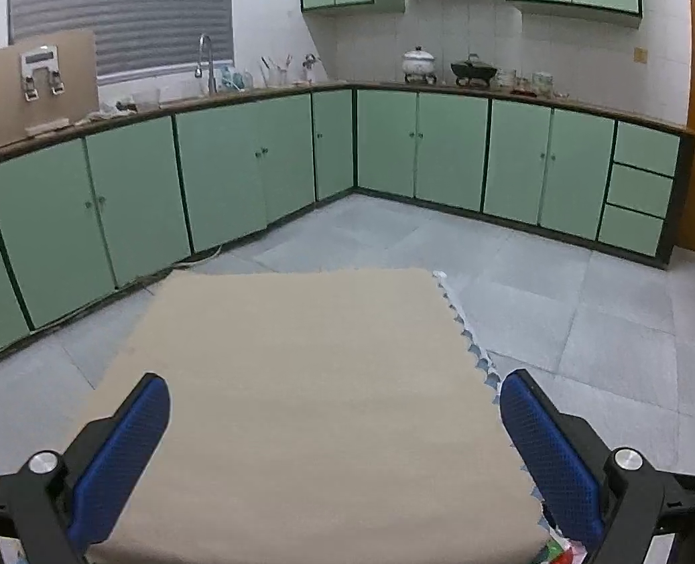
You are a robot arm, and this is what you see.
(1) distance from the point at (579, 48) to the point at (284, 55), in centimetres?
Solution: 197.2 centimetres
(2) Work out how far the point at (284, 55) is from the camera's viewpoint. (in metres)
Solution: 2.501 metres
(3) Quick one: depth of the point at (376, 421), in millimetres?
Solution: 471 millimetres
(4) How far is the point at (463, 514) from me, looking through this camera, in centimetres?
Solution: 35.5 centimetres
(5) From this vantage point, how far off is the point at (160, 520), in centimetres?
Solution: 33.8 centimetres
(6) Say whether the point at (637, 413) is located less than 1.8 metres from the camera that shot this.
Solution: Yes
